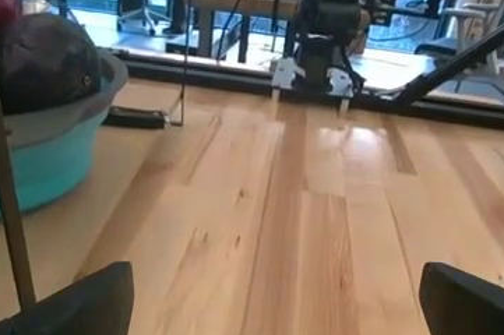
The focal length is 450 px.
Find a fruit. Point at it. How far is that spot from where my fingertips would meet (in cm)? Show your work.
Where the fingertips would meet: pixel (286, 283), depth ≈ 11.0 cm
Fruit: pixel (48, 52), depth ≈ 24.0 cm
Ahead = object depth − fingertip depth = 24.0 − 11.0 = 13.0 cm
Right of the fingertips ≈ -11.5 cm
Down from the fingertips ≈ -10.0 cm
Straight-line distance = √(ahead² + right² + down²) = √(13.0² + (-11.5)² + (-10.0)²) = 20.0 cm
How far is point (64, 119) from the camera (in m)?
0.237
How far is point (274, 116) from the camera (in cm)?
64.5
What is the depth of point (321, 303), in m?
0.319
